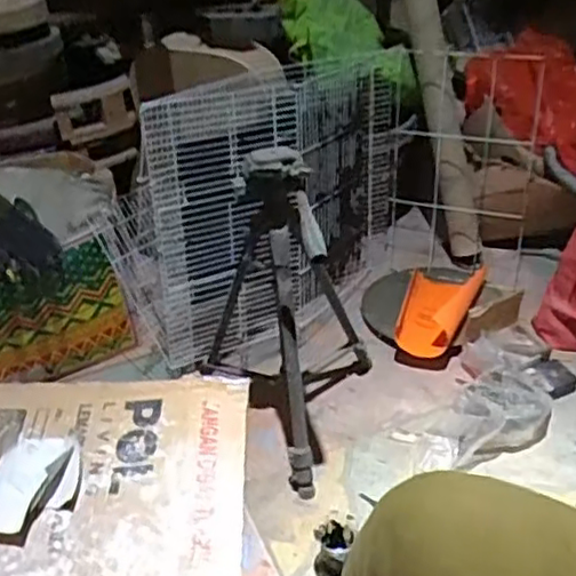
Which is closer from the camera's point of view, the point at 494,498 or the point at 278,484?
the point at 494,498

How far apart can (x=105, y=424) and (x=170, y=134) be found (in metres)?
0.541

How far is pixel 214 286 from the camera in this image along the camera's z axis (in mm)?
1288

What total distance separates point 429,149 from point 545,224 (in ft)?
0.976

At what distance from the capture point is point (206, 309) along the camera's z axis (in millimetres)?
1302

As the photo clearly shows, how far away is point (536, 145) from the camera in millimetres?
1547

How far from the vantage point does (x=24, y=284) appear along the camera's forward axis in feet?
4.065

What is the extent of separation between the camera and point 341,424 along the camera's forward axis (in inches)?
51.84

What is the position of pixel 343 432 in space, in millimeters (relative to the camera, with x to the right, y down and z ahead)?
(98, 255, 1307)

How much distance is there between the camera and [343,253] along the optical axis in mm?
1581

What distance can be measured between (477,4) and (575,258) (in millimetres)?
720

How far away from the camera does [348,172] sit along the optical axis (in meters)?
1.431

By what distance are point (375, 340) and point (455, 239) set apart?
32.6 centimetres

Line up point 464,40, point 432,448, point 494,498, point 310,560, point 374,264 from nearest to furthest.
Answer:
point 494,498, point 310,560, point 432,448, point 374,264, point 464,40

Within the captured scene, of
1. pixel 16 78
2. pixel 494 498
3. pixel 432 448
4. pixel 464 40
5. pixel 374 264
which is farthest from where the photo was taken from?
pixel 464 40

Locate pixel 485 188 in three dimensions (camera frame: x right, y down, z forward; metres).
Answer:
(0.404, -0.204, 1.542)

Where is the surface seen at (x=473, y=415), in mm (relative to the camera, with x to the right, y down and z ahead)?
(306, 210, 1223)

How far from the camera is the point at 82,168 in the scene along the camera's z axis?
1.491m

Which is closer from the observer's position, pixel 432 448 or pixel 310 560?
pixel 310 560

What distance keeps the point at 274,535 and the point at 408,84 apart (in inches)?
35.81

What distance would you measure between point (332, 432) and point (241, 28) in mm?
843

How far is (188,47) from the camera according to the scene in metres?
1.357

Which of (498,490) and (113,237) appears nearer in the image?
(498,490)
